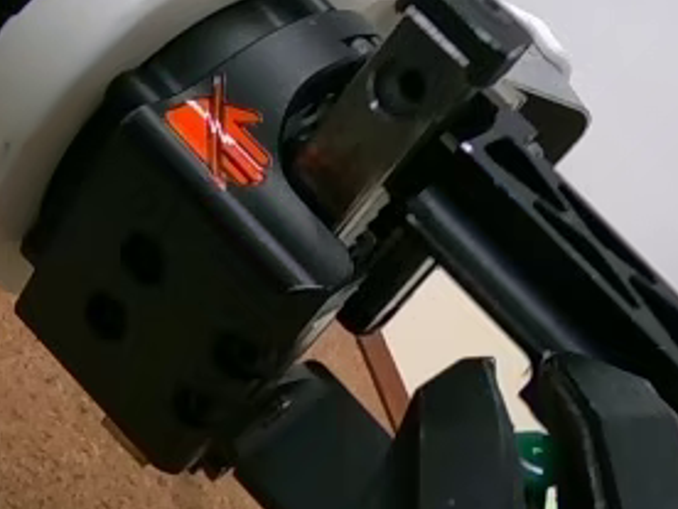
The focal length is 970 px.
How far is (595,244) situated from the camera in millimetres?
116

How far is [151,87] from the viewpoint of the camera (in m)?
0.113

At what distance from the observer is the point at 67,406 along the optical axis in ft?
0.778

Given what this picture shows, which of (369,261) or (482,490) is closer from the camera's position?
(482,490)

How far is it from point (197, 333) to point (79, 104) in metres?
0.029

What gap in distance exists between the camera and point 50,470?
220 millimetres

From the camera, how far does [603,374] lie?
0.084 m

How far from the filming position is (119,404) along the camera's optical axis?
12.3 centimetres

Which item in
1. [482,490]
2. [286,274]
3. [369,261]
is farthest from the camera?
[369,261]

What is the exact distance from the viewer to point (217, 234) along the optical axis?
4.21 inches

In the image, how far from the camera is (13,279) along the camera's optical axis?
12.9 centimetres

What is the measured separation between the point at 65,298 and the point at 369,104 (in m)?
0.044

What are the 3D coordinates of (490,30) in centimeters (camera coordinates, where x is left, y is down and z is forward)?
(-1.7, -2.5, 10.8)

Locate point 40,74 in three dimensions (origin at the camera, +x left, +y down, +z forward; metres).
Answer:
(0.033, -0.020, 0.110)

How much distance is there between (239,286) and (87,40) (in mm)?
31

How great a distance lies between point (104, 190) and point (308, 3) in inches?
1.43

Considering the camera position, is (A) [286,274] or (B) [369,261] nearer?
(A) [286,274]

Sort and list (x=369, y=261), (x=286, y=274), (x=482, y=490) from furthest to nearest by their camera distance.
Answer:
(x=369, y=261) → (x=286, y=274) → (x=482, y=490)

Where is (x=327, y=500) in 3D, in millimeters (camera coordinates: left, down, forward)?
(1, 33, 129)

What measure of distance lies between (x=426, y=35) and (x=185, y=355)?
0.150 ft

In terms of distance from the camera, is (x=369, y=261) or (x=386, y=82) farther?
(x=369, y=261)

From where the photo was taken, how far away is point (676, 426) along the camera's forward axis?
0.242ft
